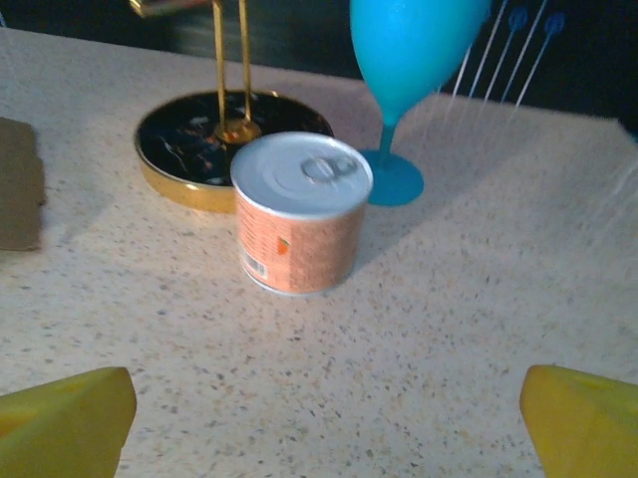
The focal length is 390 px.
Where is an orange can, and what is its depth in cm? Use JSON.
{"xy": [301, 212], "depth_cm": 18.7}
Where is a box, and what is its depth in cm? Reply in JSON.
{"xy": [20, 184], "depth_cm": 26.7}
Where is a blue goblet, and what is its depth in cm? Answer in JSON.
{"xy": [404, 80], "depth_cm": 23.4}
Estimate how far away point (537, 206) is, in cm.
31.1
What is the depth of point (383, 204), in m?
0.292
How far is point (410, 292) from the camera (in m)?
0.237
